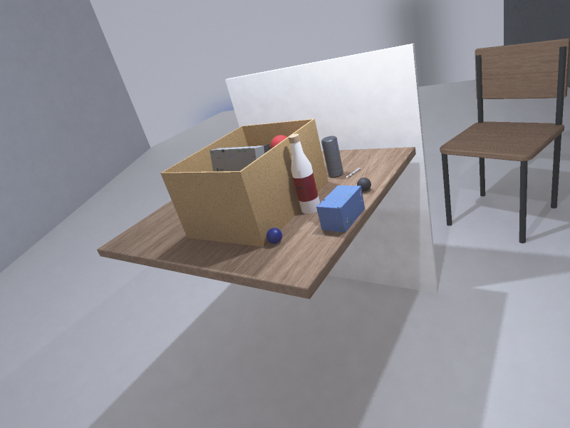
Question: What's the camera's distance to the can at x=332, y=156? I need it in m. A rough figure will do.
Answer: Approximately 1.3 m.

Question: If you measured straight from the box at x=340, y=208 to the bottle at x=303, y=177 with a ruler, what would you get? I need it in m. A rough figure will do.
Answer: 0.2 m

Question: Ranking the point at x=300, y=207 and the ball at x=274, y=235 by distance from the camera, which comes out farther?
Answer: The point at x=300, y=207, it's more distant.

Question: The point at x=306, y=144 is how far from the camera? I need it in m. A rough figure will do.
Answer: Estimated at 1.2 m.

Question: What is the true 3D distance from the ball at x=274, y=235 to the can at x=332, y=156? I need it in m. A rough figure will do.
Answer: Best guess: 0.4 m.

